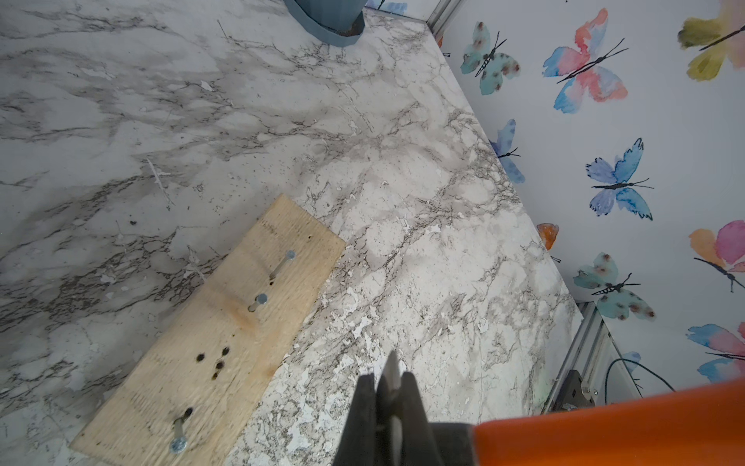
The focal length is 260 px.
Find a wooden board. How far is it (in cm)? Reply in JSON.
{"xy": [172, 382], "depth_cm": 17.3}
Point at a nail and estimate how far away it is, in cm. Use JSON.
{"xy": [291, 253], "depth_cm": 23.9}
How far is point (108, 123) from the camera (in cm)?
22.9
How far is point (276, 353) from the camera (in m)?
0.209
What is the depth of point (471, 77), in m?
0.633
